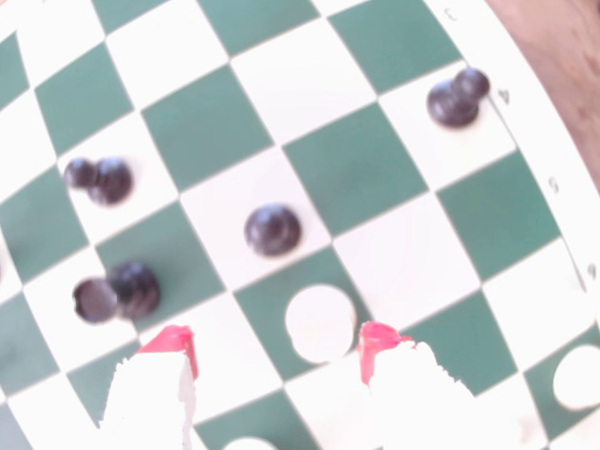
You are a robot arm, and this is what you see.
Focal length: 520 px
Q: How far off is the spot at [20, 311] from whoever took this picture?
A) 17 centimeters
B) 28 centimeters
A: A
Q: How far off is the spot at [250, 402] from whoever took this picture?
A) 30 centimeters
B) 16 centimeters
A: B
Q: Tell me the distance from the camera to the spot at [531, 347].
A) 16 centimeters
B) 30 centimeters
A: A
Q: What's the depth of the spot at [353, 41] in this frame?
A) 3 centimeters
B) 9 centimeters
C) 5 centimeters
D) 17 centimeters
A: D
